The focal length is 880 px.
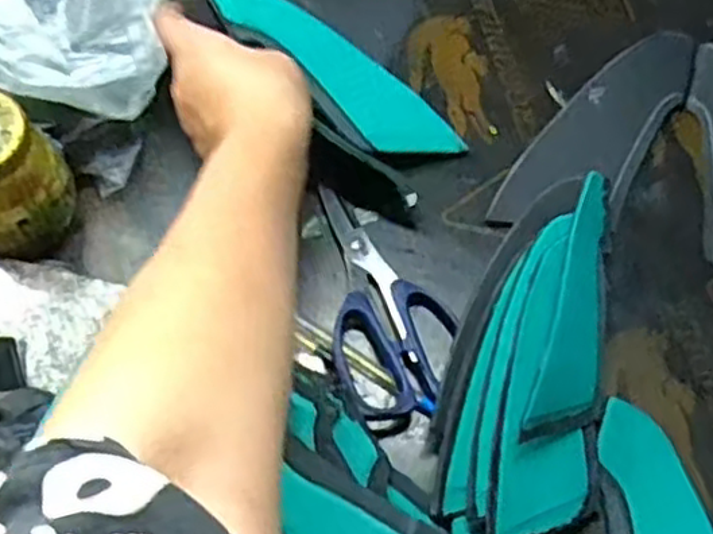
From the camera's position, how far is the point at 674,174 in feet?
1.872

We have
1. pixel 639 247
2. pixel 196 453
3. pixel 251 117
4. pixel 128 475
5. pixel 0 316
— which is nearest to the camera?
pixel 128 475

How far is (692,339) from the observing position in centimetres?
51.5

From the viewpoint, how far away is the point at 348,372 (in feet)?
1.600

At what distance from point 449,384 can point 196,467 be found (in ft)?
0.760

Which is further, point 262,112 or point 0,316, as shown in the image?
point 0,316

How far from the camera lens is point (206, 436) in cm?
27.8

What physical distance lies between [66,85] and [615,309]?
1.104ft

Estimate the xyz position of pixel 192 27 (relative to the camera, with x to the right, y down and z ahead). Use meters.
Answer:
(-0.090, -0.131, 0.486)

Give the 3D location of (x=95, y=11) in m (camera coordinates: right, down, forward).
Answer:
(-0.150, -0.147, 0.509)

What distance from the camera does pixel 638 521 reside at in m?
0.460

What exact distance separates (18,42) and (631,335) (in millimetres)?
379

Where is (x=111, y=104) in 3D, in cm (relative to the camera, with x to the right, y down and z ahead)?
(-14.0, -9.3, 50.6)

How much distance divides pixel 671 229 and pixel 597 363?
12.1cm

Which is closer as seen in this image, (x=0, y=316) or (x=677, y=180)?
(x=0, y=316)

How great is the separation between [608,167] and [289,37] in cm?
22.3

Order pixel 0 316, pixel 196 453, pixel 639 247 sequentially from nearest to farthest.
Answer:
pixel 196 453
pixel 0 316
pixel 639 247

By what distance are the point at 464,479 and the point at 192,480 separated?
0.210 meters

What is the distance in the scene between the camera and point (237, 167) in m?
0.398

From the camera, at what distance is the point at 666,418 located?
49.1cm

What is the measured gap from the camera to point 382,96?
1.874ft

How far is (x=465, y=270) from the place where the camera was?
530mm

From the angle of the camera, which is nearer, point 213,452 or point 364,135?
point 213,452
